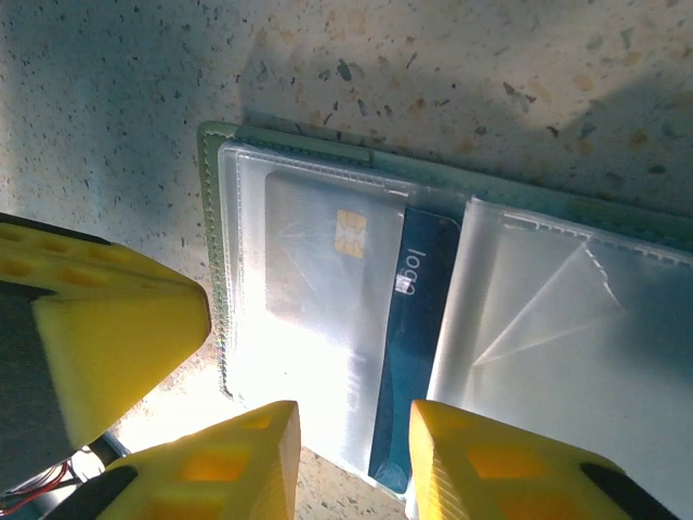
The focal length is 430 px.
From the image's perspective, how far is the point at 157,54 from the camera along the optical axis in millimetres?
136

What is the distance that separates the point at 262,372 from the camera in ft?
0.48

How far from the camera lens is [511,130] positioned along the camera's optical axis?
81 mm

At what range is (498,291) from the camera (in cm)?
8.6

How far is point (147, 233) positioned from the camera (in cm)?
17.7

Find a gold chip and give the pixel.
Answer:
[350,233]

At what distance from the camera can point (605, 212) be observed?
76mm

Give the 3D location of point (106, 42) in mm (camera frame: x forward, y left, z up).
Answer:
(150, 87, 80)

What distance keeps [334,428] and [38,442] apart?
0.251ft

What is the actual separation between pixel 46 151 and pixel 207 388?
0.14m

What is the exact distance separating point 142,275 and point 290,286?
39mm

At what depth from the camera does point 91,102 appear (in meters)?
0.17

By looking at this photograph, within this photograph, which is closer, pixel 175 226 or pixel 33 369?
pixel 33 369

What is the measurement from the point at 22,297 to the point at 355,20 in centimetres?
8.8

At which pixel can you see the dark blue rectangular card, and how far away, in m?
(425,314), 0.097 m

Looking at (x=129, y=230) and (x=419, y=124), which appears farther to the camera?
(x=129, y=230)

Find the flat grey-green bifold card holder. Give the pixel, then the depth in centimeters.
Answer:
(211,216), 14.4 centimeters

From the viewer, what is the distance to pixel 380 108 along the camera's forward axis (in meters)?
0.10

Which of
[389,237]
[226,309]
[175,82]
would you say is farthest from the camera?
[226,309]

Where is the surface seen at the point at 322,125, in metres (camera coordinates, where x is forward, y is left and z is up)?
(0.107, 0.007, 0.035)
